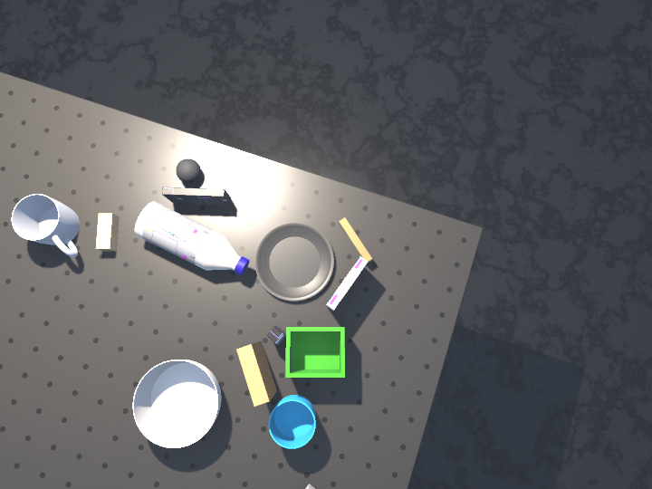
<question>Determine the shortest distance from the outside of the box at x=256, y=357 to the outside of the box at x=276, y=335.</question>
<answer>2 cm</answer>
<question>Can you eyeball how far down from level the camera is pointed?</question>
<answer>81 degrees</answer>
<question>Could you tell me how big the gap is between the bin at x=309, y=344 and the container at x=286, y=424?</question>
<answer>3 cm</answer>
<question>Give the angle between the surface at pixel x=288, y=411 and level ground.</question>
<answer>0 degrees</answer>
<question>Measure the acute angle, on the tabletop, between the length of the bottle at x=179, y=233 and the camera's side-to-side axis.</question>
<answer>26 degrees</answer>
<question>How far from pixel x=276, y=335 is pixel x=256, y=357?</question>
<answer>6 cm</answer>
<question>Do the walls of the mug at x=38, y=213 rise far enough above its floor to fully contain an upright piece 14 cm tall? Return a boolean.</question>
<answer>False</answer>
